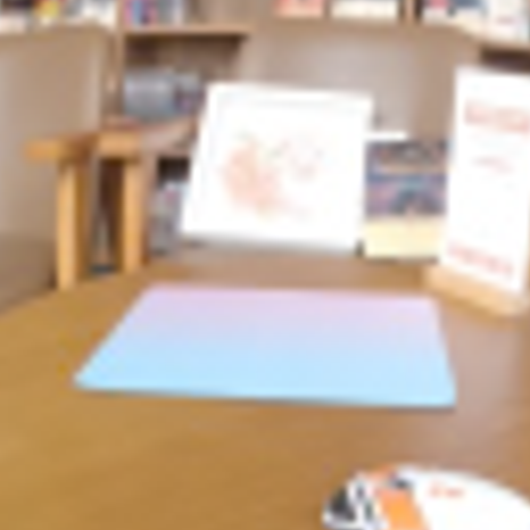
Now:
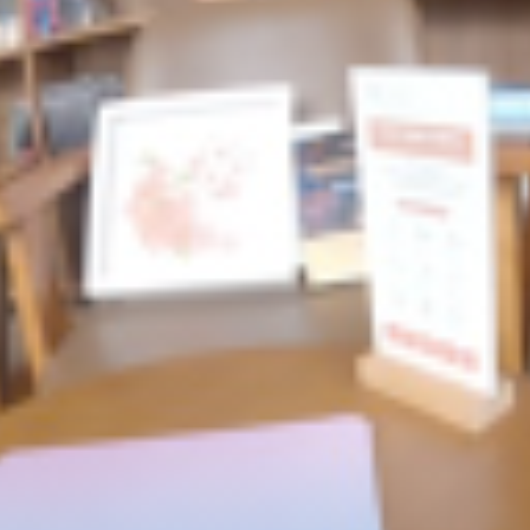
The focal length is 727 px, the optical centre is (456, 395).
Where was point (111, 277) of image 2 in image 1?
[201, 222]
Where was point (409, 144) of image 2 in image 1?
[490, 121]
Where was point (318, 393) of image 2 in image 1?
[396, 285]
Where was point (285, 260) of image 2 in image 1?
[348, 233]
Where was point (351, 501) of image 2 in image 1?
[422, 333]
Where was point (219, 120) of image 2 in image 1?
[309, 114]
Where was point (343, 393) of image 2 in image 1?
[414, 288]
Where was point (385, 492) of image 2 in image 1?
[444, 333]
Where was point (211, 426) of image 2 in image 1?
[318, 290]
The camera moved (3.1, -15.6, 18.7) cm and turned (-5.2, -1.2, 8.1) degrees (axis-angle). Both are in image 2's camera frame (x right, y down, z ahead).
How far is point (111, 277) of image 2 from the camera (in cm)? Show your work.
Match in image 1: (201, 222)
Lens distortion: too large to triangulate
Depth ≈ 87.9 cm
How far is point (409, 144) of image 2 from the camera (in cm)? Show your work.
Match in image 1: (490, 121)
Lens distortion: too large to triangulate
Depth ≈ 40.2 cm
